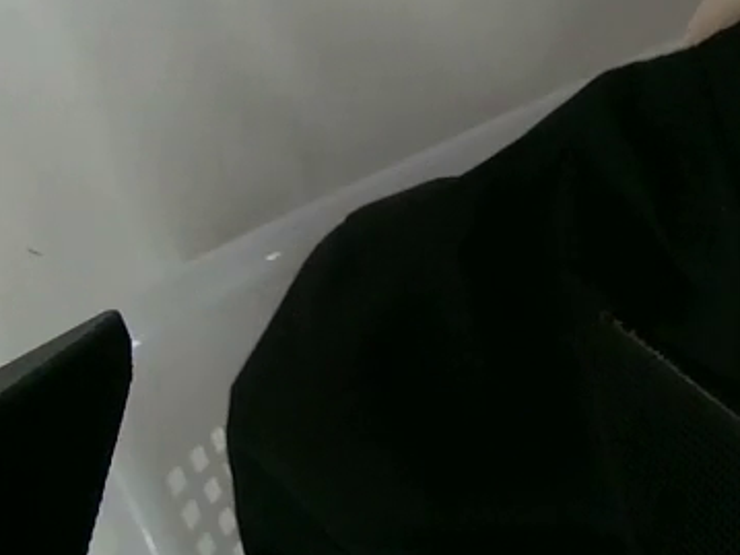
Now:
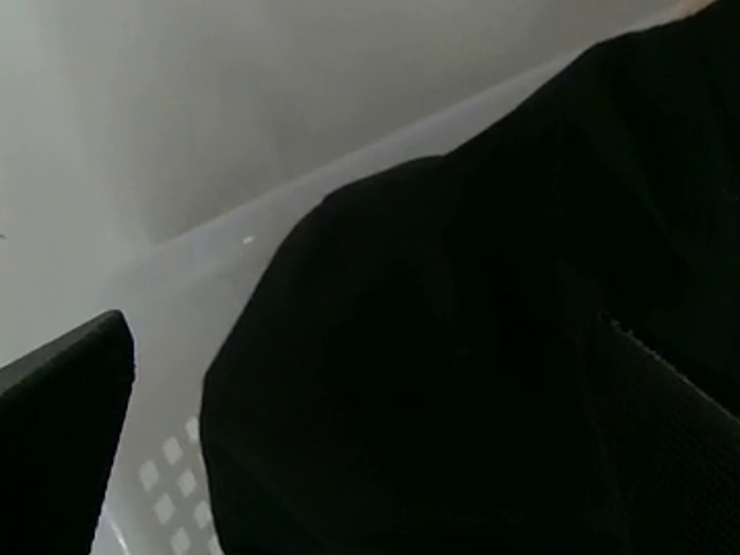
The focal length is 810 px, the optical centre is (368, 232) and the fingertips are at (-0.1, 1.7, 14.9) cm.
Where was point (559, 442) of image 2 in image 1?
[571, 447]
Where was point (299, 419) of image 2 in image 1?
[324, 423]
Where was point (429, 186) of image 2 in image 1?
[445, 206]
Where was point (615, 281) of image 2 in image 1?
[621, 296]
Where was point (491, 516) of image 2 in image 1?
[507, 517]
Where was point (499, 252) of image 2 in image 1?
[512, 268]
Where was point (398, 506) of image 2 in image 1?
[418, 505]
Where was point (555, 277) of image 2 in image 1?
[565, 291]
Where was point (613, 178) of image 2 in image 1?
[618, 199]
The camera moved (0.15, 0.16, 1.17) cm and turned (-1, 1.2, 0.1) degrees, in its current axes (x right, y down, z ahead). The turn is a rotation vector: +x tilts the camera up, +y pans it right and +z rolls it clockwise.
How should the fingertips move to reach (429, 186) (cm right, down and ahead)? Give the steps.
In image 1: (445, 206)
Lens distortion: small, but there's too little parallax to triangulate reliably
Depth by eye ≈ 17.1 cm
Right of the camera = (x − centre x) × depth / focal length = (429 − 368) × 17.1 / 810 = 1.3 cm
Down from the camera = (y − centre y) × depth / focal length = (186 − 232) × 17.1 / 810 = -1.0 cm
Offset = (right, down, depth) − fingertips = (1.3, -1.0, 17.1) − (-0.1, 1.7, 14.9) = (1.4, -2.7, 2.2) cm
Would the fingertips close on that exact spot? no
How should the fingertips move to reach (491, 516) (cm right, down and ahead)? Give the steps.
In image 1: (507, 517)
Lens distortion: small, but there's too little parallax to triangulate reliably
Depth by eye ≈ 17.1 cm
Right of the camera = (x − centre x) × depth / focal length = (491 − 368) × 17.1 / 810 = 2.6 cm
Down from the camera = (y − centre y) × depth / focal length = (516 − 232) × 17.1 / 810 = 6.0 cm
Offset = (right, down, depth) − fingertips = (2.6, 6.0, 17.1) − (-0.1, 1.7, 14.9) = (2.7, 4.3, 2.2) cm
Would the fingertips close on that exact spot? no
